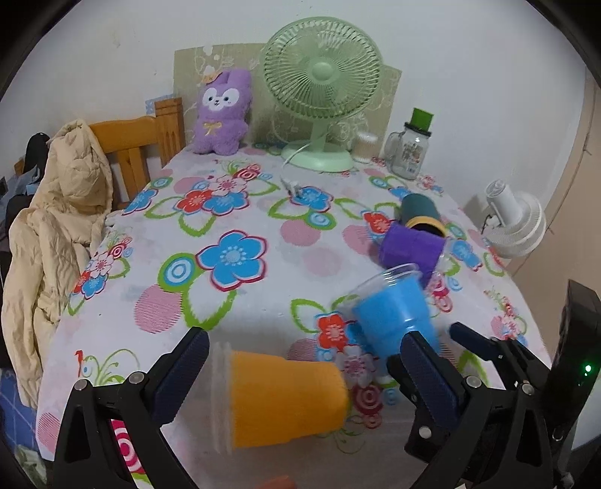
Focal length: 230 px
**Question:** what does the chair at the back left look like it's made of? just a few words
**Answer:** light brown wood

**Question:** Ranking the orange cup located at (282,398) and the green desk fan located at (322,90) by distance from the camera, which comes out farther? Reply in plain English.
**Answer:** I think the green desk fan.

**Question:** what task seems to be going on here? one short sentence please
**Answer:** the gripper seems to be handling or sorting colorful cups on a table.

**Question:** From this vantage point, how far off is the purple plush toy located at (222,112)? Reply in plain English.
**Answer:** Looks like 16.3 inches.

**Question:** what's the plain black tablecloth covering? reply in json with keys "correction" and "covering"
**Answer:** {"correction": "the tablecloth isn't plain black, it's white with colorful flowers", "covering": "the table"}

